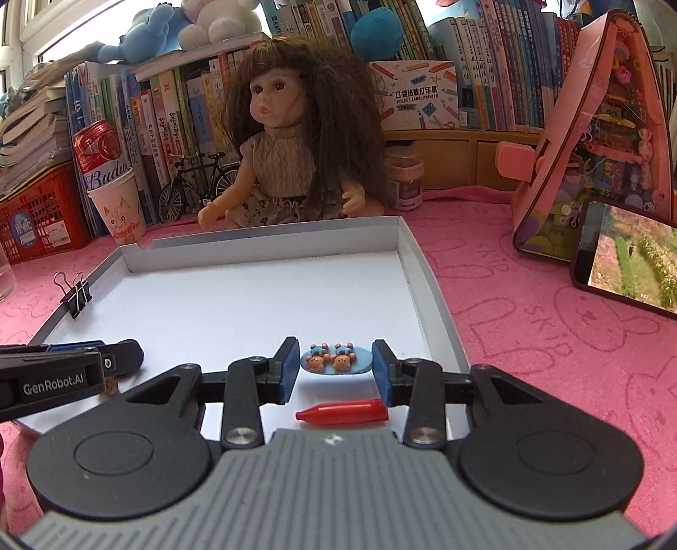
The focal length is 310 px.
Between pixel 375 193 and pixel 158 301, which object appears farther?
pixel 375 193

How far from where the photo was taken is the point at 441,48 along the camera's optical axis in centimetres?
35.9

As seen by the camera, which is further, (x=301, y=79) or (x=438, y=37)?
(x=438, y=37)

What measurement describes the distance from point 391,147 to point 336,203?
114 mm

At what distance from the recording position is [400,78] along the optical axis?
350 millimetres

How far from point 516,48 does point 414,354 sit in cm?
47.5

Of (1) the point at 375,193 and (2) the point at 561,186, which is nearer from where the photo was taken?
(2) the point at 561,186

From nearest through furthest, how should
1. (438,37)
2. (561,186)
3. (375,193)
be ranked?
(561,186)
(375,193)
(438,37)

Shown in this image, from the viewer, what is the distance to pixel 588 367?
0.149 metres

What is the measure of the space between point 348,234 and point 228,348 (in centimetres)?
14.6

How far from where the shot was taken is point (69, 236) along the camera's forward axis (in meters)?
0.404

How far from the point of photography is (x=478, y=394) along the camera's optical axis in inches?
2.92

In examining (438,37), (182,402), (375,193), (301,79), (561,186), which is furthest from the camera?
(438,37)

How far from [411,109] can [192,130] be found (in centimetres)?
32.1

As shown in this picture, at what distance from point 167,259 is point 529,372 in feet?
1.094

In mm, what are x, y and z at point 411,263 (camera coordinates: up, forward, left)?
(5, 240, -59)

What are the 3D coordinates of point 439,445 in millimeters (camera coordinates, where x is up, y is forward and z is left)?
(-35, 54, -21)

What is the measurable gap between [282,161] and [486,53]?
1.078ft

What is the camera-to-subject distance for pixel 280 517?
0.036m

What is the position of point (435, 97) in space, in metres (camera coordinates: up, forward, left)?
(0.230, 0.361, -0.133)

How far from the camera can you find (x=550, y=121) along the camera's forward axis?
0.258 meters

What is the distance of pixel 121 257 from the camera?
11.57 inches

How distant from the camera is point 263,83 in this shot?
0.279 m
